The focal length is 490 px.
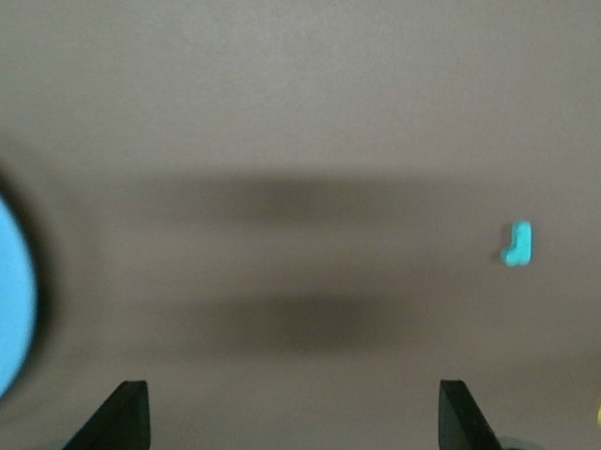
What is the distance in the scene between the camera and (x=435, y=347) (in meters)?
0.317

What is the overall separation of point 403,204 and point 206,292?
0.131 metres

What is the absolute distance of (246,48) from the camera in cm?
27.2

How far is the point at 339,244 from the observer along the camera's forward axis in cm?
29.9

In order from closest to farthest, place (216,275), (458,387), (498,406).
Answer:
(458,387)
(216,275)
(498,406)

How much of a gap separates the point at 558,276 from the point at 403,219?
11.0 cm

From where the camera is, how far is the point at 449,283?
307 mm

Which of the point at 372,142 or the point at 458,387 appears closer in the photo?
the point at 458,387

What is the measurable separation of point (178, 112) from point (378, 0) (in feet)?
0.423

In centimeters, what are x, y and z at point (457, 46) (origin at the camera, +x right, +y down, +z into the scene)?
(9.0, -10.3, 27.4)

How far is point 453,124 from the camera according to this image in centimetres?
28.4

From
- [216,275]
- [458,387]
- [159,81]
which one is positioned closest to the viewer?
[458,387]

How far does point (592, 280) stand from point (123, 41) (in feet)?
1.050

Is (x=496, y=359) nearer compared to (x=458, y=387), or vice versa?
(x=458, y=387)

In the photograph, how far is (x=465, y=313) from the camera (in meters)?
0.312

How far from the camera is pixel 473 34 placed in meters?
0.273

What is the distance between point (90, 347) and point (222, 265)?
97mm

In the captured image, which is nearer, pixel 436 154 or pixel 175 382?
pixel 436 154

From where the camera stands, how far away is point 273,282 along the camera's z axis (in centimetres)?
30.4

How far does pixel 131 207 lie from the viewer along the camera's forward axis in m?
0.291

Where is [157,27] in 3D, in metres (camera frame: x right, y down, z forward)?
(-0.078, -0.109, 0.269)

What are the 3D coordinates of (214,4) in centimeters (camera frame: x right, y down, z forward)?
(-4.7, -12.1, 26.7)

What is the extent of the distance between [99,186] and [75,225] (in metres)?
0.027
